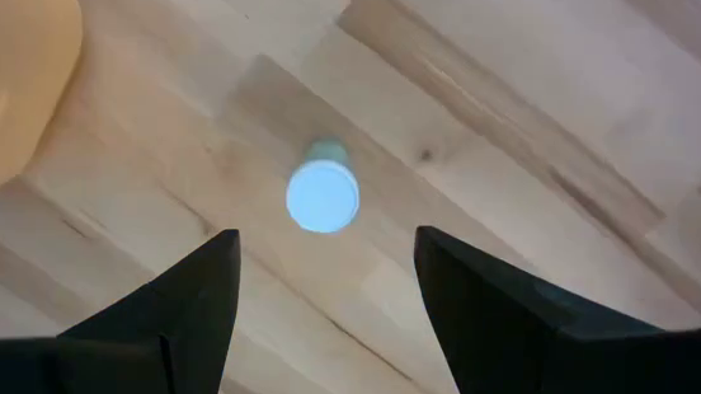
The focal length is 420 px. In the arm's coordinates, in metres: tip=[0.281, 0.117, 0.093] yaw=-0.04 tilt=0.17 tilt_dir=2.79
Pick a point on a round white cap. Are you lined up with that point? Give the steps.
Round white cap: at (323, 186)
Spot straight below the gripper: (346, 193)
Gap right in the image ≈ -0.008 m
Gap up in the image ≈ 0.002 m
Image right, in the arm's axes = (cos(yaw), sin(yaw)) = (cos(-0.04), sin(-0.04)) = (0.999, -0.040)
Image up, in the arm's axes = (-sin(yaw), cos(yaw)) = (0.040, 0.999)
Move = gap right × image right + gap up × image up = -0.008 × (0.999, -0.040) + 0.002 × (0.040, 0.999) = (-0.008, 0.002) m
Target = tip + move = (0.281, 0.117) + (-0.008, 0.002) = (0.273, 0.119) m
Distance to move = √((-0.008)² + 0.002²) = 0.008 m
Lined up (within 0.02 m)? 0.008 < 0.02, so yes
